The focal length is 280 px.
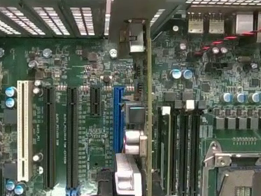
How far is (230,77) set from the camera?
25.5 cm

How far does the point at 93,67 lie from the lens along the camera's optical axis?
242 millimetres

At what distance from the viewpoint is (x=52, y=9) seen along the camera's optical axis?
151 millimetres

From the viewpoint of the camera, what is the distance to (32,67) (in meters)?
0.228

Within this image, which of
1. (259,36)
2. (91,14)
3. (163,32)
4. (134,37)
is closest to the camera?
(134,37)

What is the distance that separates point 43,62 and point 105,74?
5.5 cm

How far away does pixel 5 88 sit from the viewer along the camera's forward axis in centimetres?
23.5

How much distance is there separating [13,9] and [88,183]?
161 mm

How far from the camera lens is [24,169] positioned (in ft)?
0.744

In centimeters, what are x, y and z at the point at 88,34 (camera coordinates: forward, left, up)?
(22.4, 3.5, 5.2)

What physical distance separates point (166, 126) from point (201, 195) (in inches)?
3.00

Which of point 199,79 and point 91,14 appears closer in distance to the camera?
point 91,14

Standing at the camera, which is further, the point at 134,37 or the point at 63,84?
the point at 63,84

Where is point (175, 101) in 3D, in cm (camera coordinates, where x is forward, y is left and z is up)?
(23.2, -3.7, -0.3)

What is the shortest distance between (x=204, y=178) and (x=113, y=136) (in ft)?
0.300

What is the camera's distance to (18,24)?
189 millimetres

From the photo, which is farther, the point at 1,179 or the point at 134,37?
the point at 1,179

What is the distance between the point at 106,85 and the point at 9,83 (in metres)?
0.085

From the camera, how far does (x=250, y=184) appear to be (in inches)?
10.15

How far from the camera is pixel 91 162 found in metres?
0.245

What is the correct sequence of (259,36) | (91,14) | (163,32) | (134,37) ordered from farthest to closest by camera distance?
(163,32) > (259,36) > (91,14) > (134,37)

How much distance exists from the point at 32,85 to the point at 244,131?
19.5 centimetres

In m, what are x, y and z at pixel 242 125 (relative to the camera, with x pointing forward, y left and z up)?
(0.250, -0.099, -0.024)
